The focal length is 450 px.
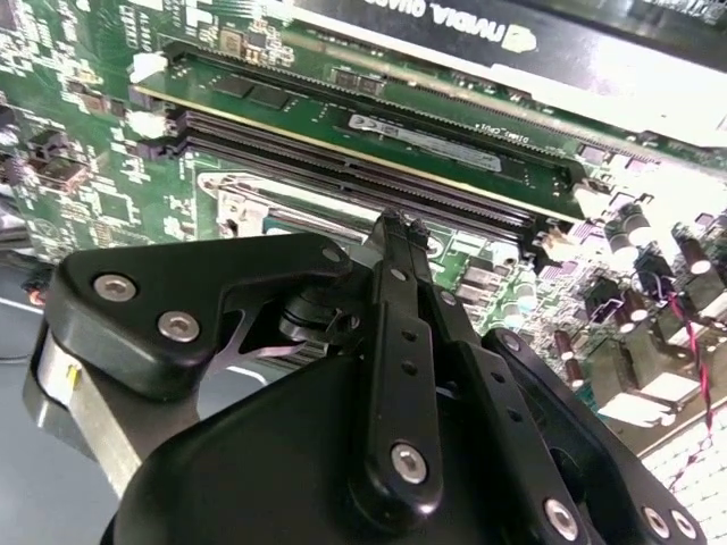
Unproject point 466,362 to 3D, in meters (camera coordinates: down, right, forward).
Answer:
(0.019, 0.022, 0.093)

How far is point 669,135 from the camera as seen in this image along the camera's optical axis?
7.2 cm

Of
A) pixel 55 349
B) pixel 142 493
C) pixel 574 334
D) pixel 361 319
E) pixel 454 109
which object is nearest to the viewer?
pixel 142 493

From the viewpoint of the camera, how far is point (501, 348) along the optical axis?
0.115 m

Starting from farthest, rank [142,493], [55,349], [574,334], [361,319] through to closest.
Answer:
[574,334] > [361,319] > [55,349] > [142,493]

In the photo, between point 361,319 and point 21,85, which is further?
point 21,85

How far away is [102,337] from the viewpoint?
6.7cm

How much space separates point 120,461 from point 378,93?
0.125 meters

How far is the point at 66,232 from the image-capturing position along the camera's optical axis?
0.718 feet

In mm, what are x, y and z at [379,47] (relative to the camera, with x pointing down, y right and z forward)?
(-36, 3, 72)

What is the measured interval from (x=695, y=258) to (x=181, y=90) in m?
0.177

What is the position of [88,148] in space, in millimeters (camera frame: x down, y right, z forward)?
(-50, -112, 183)

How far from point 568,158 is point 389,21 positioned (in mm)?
105

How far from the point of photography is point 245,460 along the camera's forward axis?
0.196 ft

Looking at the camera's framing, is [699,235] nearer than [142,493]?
No

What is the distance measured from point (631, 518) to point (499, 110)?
0.072m

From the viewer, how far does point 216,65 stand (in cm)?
14.3

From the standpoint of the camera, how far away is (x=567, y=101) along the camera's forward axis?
71 millimetres

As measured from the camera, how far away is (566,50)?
0.219ft

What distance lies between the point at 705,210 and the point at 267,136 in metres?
0.155

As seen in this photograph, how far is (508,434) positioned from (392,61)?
6.4cm

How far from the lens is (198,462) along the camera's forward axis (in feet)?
0.186

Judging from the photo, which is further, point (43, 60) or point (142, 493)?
point (43, 60)
